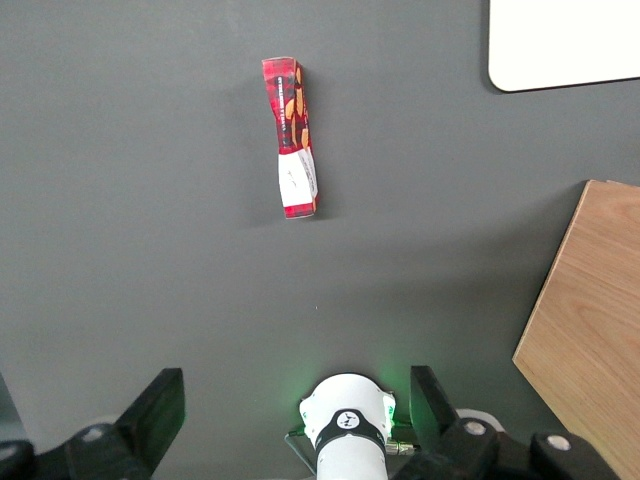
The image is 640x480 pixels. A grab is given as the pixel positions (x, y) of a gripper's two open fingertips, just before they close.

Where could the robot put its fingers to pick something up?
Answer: [[269, 156], [314, 149]]

